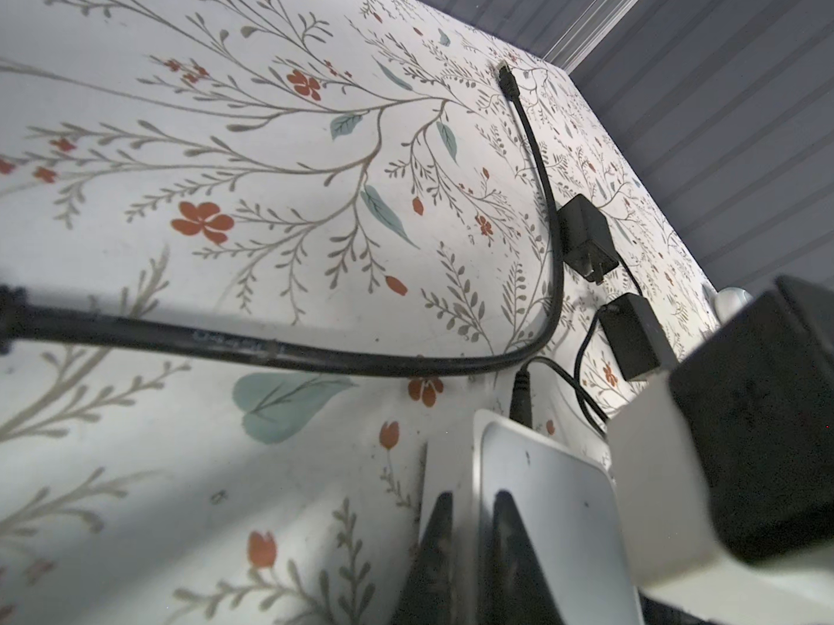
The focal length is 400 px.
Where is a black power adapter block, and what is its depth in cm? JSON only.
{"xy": [636, 338], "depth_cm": 24.9}
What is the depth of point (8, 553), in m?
0.064
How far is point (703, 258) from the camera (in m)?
0.657
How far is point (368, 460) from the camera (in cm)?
11.3
